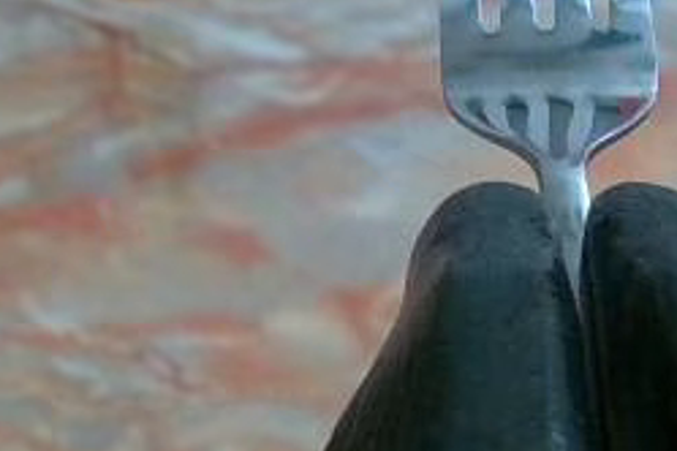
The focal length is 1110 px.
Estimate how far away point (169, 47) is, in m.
0.452
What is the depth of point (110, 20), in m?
0.478
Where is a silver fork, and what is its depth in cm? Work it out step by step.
Location: (558, 88)
Edge pixels: (440, 26), (648, 5)
Apparent size = sqrt((648 - 440)^2 + (26 - 5)^2) = 209 px
Physical size ≈ 2.4 cm
Distance = focal length * physical size / apparent size = 1110 * 2.4 / 209 = 12.7 cm
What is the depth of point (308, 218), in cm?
33.7
